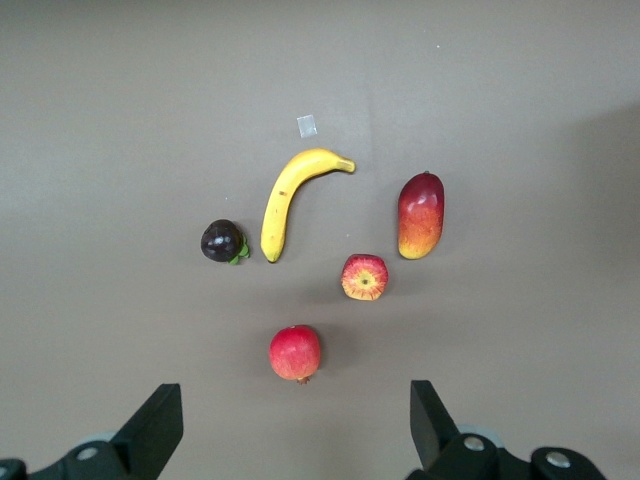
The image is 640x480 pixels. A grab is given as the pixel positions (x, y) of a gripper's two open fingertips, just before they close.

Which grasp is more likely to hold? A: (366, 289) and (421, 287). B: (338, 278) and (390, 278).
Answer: B

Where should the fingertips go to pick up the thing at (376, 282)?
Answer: [[335, 278], [394, 269]]

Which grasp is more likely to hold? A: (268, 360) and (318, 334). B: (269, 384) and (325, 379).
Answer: A

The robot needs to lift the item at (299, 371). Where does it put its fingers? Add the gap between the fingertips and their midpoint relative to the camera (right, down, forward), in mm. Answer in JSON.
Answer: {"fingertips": [[267, 340], [324, 361]], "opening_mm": 90, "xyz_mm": [-41, 159, 577]}

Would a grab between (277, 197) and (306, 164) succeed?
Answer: No

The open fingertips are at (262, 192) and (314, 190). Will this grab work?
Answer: Yes

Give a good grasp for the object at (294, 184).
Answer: [[272, 179], [301, 204]]

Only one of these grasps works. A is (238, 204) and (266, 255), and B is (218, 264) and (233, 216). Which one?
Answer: B

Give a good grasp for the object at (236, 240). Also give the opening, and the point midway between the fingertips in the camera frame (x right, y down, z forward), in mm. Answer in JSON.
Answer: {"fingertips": [[213, 214], [235, 267]], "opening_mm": 85, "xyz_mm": [-147, -5, 578]}

